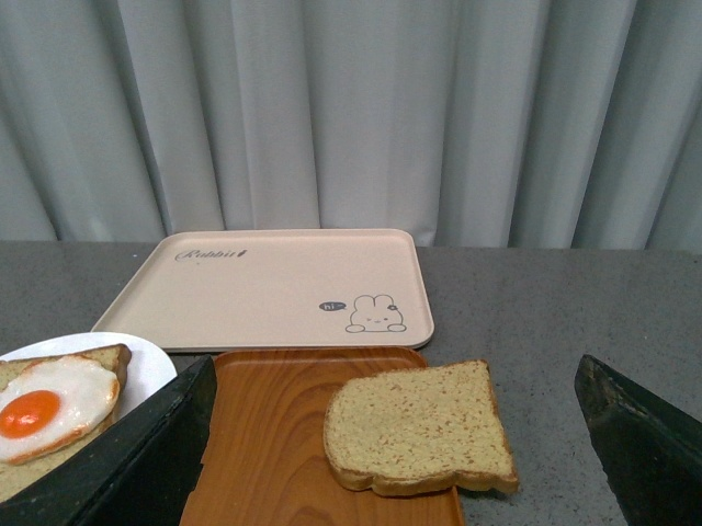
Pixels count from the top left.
What is the distance that the fingertips are from the wood tray located at 267,476 in meters?
Answer:
0.286 m
Horizontal alignment with the plate located at 151,369 requires moving which way, left or right?
Answer:
left
whats the distance gripper tips -> the fried egg located at 59,399
(Unit: meters)
Answer:
0.353 m
Forward distance along the approach axis, fingertips to the plate located at 151,369 in meters?
Answer:
0.223 m
As viewed from the wrist camera, by how much is the plate located at 151,369 above or below the gripper's line in meters?
Answer:
down: 0.212 m
